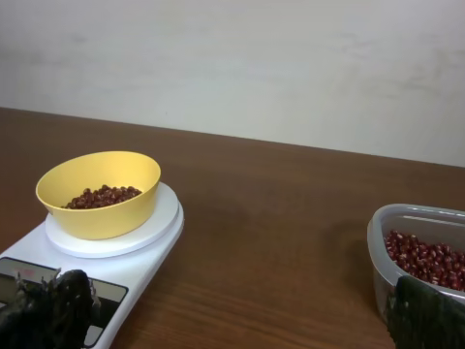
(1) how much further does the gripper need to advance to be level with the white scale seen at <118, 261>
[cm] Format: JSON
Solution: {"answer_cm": 17.0}
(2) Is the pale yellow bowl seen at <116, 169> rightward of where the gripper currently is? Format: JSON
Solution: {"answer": false}
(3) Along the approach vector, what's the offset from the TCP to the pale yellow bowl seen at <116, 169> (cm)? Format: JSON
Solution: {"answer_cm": 27.3}
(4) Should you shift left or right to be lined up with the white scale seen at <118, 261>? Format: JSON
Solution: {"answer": "left"}
